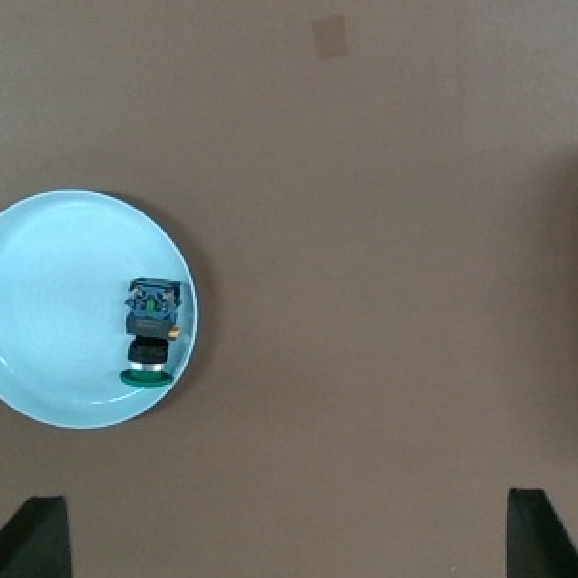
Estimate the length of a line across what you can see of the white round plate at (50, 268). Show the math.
Physical size ≈ 18.3 cm
Edges: (61, 192), (91, 428)
Size in the image = √((91 - 61)² + (428 - 192)²) = 238 px
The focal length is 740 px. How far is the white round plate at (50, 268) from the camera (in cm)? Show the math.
Distance from the camera = focal length × physical size / size in the image = 740 × 18.3 / 238 = 56.9 cm
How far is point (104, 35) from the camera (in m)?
0.555
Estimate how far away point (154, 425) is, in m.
0.590
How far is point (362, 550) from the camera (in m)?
0.599
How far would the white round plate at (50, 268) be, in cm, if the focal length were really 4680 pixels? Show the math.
Distance from the camera = focal length × physical size / size in the image = 4680 × 18.3 / 238 = 359.8 cm
